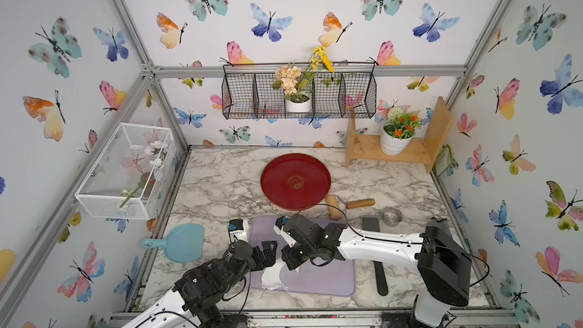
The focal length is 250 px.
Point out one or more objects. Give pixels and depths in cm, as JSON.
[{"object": "white pot with flowers", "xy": [296, 104], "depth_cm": 93.4}, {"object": "white ribbed flower pot", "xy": [390, 146], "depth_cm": 105.0}, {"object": "wooden shelf", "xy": [424, 151], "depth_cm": 112.1}, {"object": "pink artificial flower stem", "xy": [155, 148], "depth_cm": 77.7}, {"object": "green paper packet", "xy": [444, 161], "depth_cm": 112.8}, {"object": "teal plastic scoop", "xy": [183, 242], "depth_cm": 93.4}]
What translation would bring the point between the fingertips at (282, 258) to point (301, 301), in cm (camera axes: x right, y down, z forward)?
6.0, 13.0, -1.3
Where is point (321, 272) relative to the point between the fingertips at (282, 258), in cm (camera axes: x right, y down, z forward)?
13.1, 6.0, 3.9
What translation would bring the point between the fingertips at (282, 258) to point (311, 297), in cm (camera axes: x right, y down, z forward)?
9.5, 12.1, -0.5
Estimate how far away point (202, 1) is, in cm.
80.1
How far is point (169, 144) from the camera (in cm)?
78.7
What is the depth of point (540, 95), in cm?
67.9
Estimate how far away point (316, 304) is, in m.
0.801
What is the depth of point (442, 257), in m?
0.505
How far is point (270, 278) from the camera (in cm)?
84.0
